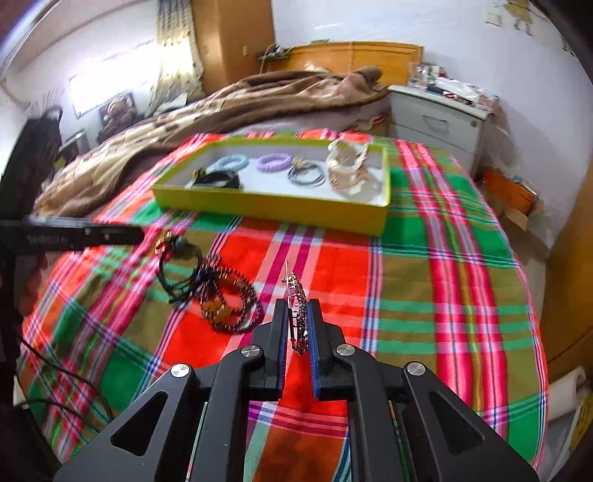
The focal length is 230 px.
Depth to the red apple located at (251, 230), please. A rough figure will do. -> Red apple not found
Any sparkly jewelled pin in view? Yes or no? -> Yes
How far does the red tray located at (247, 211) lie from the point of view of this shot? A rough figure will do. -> Red tray not visible
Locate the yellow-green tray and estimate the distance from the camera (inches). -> (267, 207), 8 in
